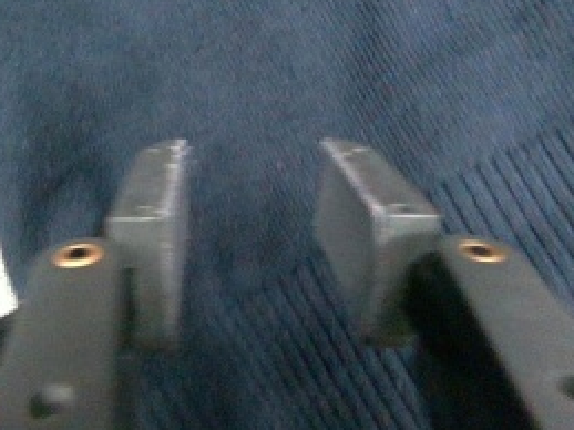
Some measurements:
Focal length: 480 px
Length of the straight line joining pixel column 284, row 231 and pixel column 38, row 125?
1: 2 inches
2: 4 inches
3: 9 inches
4: 1 inch
=> 2
In this picture, how far from the camera is pixel column 9, row 91?
1: 7 inches
2: 11 inches
=> 1
what is distance between pixel column 56, row 140 and pixel column 244, row 333
1: 4 inches
2: 2 inches
=> 1
Checking: how far is pixel column 65, row 1 from pixel column 269, row 145?
1: 7 inches
2: 4 inches
=> 2
Estimate the camera's range to pixel column 65, row 1.
1: 8 inches
2: 4 inches
=> 1
Tell me the distance between the camera and pixel column 56, row 140.
1: 7 inches
2: 4 inches
3: 12 inches
=> 1
Tell me the distance between the camera and pixel column 269, row 145.
1: 7 inches
2: 5 inches
3: 3 inches
=> 1
